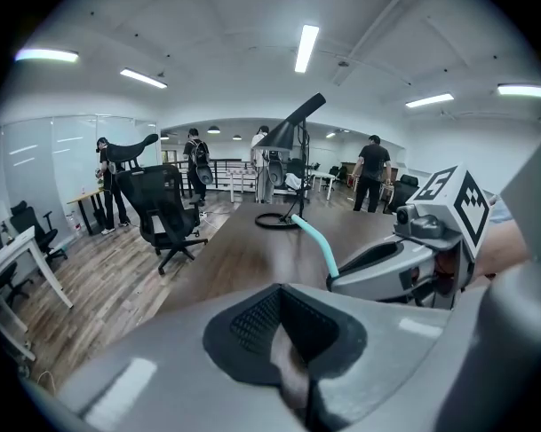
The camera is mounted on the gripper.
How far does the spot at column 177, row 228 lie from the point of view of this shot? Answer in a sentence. As far as I can tell, the spot at column 177, row 228 is 102.0 cm from the camera.
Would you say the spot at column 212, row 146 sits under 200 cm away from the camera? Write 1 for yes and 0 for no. 0
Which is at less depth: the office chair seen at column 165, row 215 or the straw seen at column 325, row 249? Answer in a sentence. Depth-wise, of the office chair seen at column 165, row 215 and the straw seen at column 325, row 249, the nearer is the straw.
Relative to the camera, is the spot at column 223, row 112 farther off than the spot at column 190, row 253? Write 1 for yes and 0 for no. 1
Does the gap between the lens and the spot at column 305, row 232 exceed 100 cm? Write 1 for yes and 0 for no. 0
